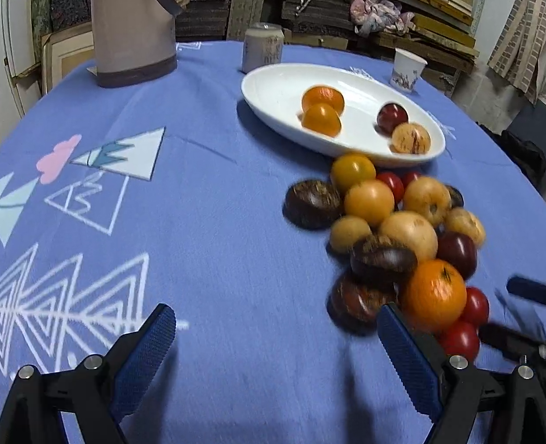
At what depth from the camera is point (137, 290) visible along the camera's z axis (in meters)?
0.15

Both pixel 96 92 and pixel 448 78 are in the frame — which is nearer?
pixel 96 92

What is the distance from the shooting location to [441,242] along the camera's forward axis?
169 millimetres

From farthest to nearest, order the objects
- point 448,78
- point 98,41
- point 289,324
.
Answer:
point 448,78 > point 98,41 > point 289,324

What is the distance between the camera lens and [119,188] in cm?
20.3

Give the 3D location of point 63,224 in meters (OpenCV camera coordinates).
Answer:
(-0.171, 0.000, 0.172)

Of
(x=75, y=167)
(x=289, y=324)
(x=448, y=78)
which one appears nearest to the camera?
(x=289, y=324)

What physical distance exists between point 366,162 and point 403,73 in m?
0.41

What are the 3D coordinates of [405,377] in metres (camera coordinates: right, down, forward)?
(0.049, 0.057, 0.078)

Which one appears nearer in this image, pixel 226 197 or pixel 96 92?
pixel 226 197

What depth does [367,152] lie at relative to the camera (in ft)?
0.69

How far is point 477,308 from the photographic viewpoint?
13.6 cm

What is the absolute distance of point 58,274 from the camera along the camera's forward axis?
0.14 metres

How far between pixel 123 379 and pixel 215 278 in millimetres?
99

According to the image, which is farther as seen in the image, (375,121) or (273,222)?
(375,121)

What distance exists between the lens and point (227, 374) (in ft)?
0.41

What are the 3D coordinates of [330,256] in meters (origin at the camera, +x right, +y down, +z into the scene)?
(0.040, 0.024, 0.182)

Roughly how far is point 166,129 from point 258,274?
0.659ft

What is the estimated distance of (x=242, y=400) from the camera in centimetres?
11.5

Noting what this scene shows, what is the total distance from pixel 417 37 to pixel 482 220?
141.7 cm

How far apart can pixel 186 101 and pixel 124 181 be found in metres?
0.16

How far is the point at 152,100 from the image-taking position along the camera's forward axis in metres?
0.32

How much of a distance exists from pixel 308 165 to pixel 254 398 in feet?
0.64
